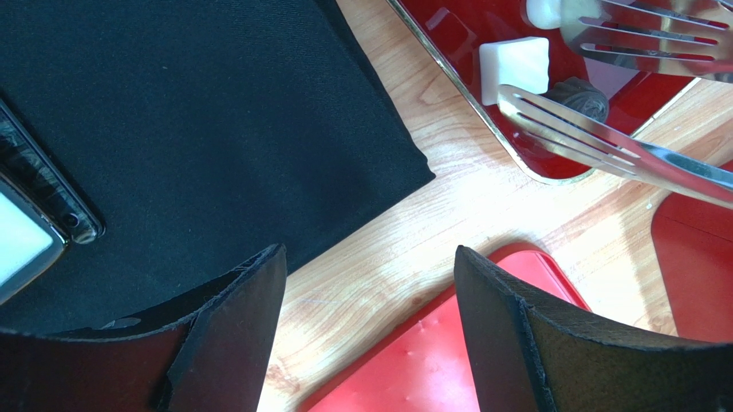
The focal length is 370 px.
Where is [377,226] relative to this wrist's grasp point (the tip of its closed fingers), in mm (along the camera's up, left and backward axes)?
(10, -4, -44)

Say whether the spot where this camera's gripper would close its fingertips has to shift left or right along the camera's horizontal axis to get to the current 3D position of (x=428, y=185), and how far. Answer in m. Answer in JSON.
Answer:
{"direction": "right", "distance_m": 0.030}

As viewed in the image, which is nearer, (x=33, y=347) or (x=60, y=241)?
(x=33, y=347)

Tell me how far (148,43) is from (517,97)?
149mm

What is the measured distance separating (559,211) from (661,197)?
6.4cm

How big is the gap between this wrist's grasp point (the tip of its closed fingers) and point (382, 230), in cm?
4.6

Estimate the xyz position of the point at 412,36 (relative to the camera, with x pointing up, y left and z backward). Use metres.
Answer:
(0.078, -0.018, -0.166)

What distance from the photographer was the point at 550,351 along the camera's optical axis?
6.9 centimetres

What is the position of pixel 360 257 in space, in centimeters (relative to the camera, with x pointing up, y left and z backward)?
(-2.6, 0.6, -19.8)

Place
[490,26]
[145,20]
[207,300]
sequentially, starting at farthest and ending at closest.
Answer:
1. [490,26]
2. [145,20]
3. [207,300]

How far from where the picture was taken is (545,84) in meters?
0.167

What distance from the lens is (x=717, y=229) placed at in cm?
18.4

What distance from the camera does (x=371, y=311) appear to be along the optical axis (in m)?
0.209

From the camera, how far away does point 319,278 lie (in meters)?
0.198

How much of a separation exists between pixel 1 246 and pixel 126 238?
4.1 centimetres

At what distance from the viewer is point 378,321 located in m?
0.212

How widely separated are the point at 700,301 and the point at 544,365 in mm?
209

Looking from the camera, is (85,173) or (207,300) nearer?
(207,300)

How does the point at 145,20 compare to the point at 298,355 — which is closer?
the point at 145,20

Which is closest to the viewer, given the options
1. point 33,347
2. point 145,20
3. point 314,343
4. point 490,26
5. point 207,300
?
point 33,347

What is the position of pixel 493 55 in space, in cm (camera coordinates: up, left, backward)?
(6.7, -5.3, -16.1)

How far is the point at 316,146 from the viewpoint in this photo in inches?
6.57

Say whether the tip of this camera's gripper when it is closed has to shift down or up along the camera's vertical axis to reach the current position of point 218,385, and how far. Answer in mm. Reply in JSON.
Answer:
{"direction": "down", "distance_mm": 21}

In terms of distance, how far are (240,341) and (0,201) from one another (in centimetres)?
12.0

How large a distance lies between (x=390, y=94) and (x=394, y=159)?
3.2 centimetres

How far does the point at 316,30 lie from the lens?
0.151m

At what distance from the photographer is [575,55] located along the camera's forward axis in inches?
6.99
